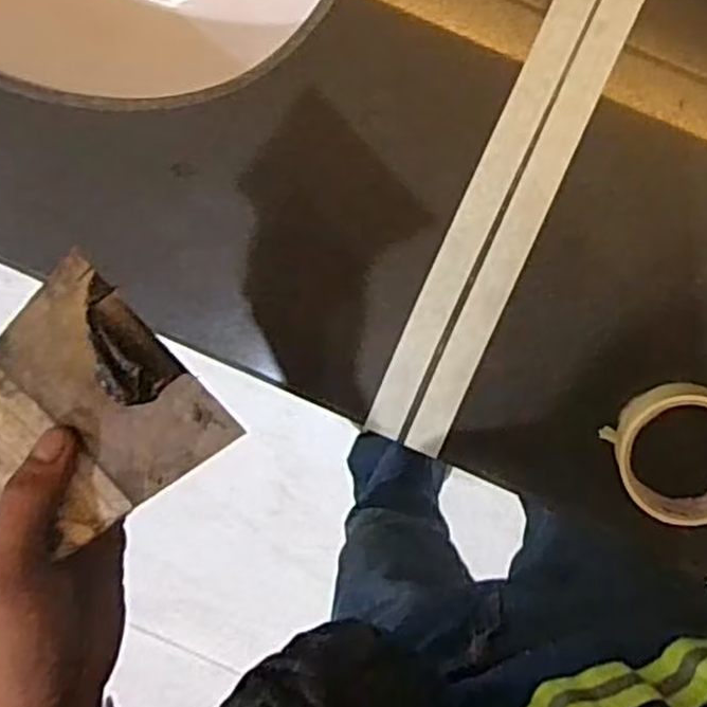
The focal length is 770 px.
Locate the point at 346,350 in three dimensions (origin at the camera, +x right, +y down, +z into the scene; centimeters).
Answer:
(-0.3, -0.4, 53.6)

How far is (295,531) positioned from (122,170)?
1.10 metres

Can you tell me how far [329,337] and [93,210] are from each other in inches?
7.46

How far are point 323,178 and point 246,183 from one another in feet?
0.18

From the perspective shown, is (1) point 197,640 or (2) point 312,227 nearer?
(2) point 312,227

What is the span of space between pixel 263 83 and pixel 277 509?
115.3cm

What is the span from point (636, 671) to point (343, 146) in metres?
0.34

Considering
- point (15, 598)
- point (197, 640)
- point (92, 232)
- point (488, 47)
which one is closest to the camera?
point (15, 598)

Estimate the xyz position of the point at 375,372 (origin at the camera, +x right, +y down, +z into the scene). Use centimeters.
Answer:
(1.6, 1.1, 53.9)

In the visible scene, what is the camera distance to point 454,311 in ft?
1.70

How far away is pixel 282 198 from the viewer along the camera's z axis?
524mm

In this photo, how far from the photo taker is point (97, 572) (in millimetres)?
391

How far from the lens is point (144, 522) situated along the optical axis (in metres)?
1.55

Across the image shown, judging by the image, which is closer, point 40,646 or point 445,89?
point 40,646

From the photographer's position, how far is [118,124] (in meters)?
0.53

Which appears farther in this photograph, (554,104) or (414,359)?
(414,359)

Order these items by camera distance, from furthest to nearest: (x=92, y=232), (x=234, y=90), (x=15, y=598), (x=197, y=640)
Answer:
(x=197, y=640) > (x=92, y=232) > (x=234, y=90) > (x=15, y=598)

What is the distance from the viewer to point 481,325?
0.52 meters

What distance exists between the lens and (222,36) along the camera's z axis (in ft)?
2.10

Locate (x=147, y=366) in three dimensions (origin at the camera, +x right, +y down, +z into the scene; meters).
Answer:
(-0.090, 0.003, 0.365)

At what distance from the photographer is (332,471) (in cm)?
151.4

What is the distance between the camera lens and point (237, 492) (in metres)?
1.56

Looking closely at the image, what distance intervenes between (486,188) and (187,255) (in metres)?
0.21
